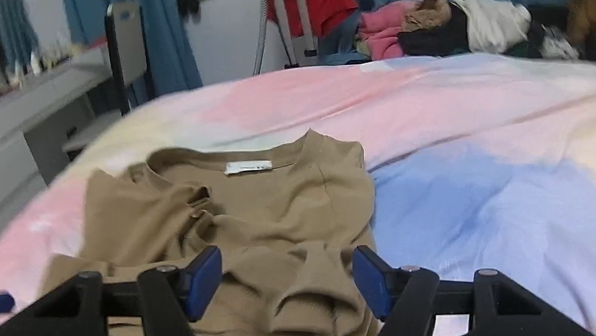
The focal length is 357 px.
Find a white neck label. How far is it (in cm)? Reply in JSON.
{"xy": [248, 168], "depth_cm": 43.0}
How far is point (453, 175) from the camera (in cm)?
36.3
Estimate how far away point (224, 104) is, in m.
0.605
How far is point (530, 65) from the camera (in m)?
0.569
